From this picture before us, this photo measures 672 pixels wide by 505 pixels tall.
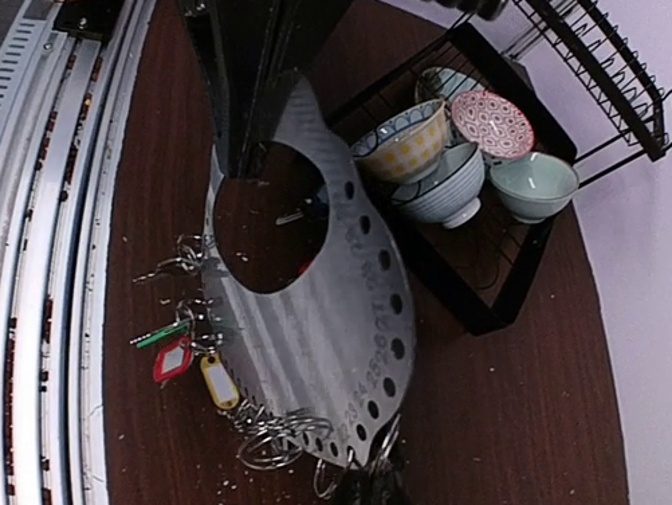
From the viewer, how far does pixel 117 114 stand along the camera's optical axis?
39.8 cm

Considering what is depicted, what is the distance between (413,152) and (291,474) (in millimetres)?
312

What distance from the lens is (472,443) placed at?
452 millimetres

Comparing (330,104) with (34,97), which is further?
(330,104)

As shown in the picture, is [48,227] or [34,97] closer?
[48,227]

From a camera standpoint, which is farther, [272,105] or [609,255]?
[609,255]

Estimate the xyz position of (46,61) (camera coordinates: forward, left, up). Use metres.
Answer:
(0.373, 0.298, 0.191)

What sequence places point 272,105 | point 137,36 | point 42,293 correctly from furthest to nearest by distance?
point 137,36 → point 42,293 → point 272,105

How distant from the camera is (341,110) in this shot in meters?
0.473

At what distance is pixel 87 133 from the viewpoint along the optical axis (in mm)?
377

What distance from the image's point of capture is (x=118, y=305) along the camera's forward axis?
0.344m

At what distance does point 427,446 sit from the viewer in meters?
0.426

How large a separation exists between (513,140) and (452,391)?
1.037 ft

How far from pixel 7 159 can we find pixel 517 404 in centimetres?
60.0

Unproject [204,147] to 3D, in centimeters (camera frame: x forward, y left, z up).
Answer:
(43.2, 13.1, 10.3)

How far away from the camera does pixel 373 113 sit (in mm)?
546

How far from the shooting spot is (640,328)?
0.590 metres

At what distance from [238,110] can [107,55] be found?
37.9cm

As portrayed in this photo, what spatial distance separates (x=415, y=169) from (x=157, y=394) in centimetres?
31.0

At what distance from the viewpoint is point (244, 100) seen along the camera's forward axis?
0.139 m

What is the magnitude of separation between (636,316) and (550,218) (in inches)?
9.75

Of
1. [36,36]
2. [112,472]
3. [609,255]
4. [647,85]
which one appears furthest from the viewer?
[609,255]

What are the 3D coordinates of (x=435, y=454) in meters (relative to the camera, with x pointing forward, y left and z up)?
(0.426, -0.099, -0.206)
